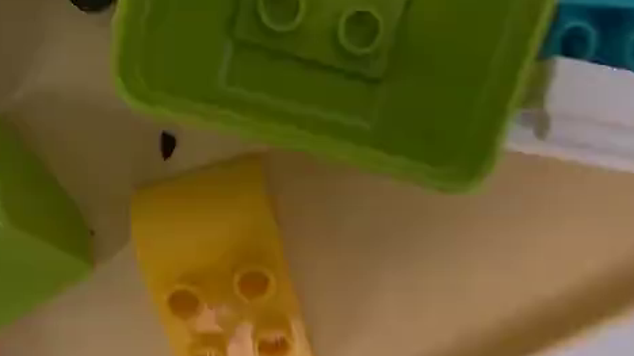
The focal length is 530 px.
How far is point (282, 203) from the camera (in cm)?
13.8
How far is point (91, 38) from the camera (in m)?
0.122
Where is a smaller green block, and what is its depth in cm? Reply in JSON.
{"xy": [6, 218], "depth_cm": 10.1}
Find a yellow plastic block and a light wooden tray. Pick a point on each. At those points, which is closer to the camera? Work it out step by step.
Yellow plastic block: at (228, 286), depth ≈ 12.2 cm
Light wooden tray: at (434, 280), depth ≈ 14.7 cm
Compare the depths: 12.2 < 14.7
Answer: yellow plastic block
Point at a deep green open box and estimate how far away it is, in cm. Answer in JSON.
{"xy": [351, 35], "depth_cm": 10.5}
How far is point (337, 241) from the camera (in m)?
0.142
